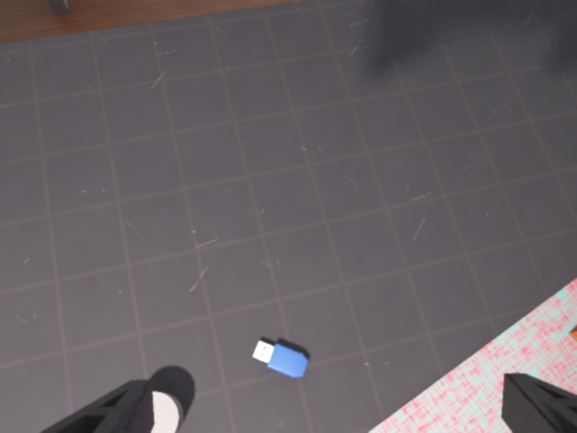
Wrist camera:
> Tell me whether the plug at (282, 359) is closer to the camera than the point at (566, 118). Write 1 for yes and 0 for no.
1
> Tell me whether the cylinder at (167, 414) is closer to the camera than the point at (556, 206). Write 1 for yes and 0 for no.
1
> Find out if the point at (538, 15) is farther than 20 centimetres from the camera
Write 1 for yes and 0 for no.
1
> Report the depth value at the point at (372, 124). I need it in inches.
18.0 inches
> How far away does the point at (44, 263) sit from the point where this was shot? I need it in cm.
39.1 centimetres
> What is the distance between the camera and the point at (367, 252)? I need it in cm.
41.7 centimetres
